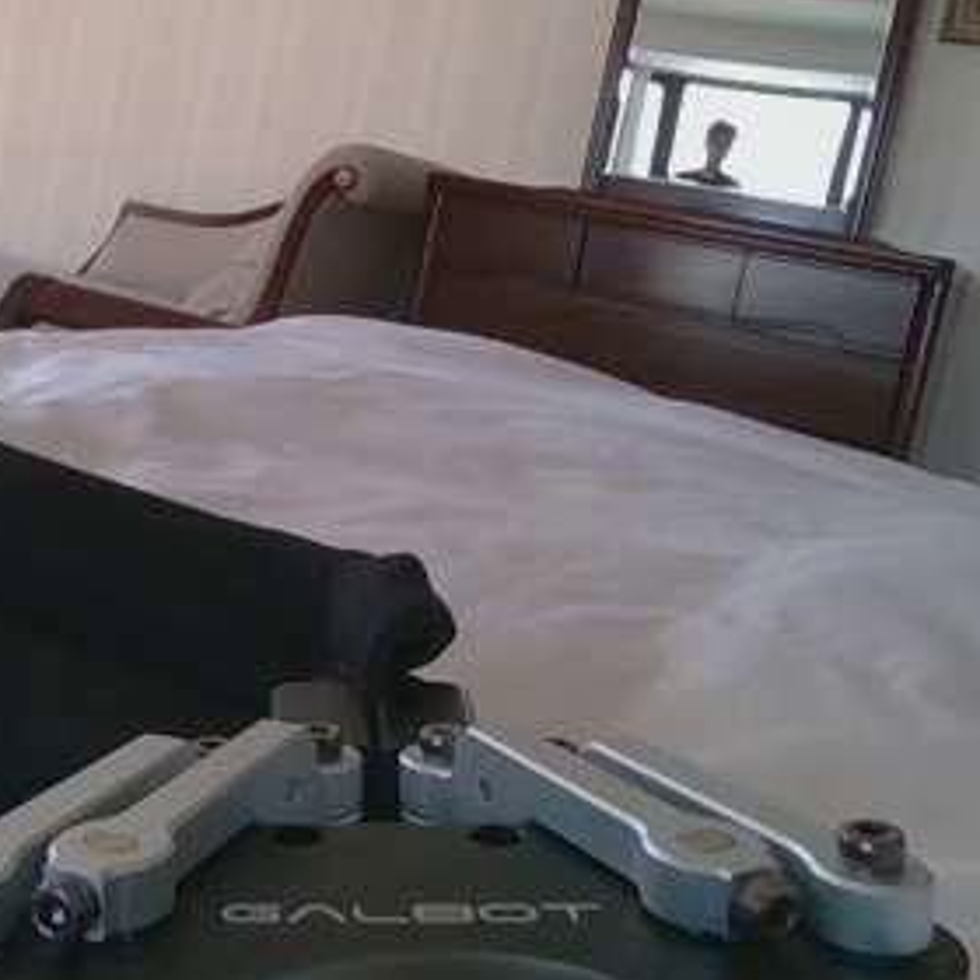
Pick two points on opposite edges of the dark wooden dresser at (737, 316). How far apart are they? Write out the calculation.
Real span ≈ 111.4 cm
Endpoints: (427, 246), (929, 360)
Span in the image = √((929 − 427)² + (360 − 246)²) = 515 px
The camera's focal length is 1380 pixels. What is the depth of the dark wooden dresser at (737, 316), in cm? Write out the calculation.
Depth = focal length × real span ÷ span in the image = 1380 × 111.4 ÷ 515 = 298.5 cm
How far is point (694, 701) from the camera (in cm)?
49.5
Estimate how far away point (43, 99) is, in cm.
443.4
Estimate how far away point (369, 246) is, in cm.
333.4
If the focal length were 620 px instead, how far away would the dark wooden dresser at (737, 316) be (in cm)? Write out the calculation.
Depth = focal length × real span ÷ span in the image = 620 × 111.4 ÷ 515 = 134.1 cm
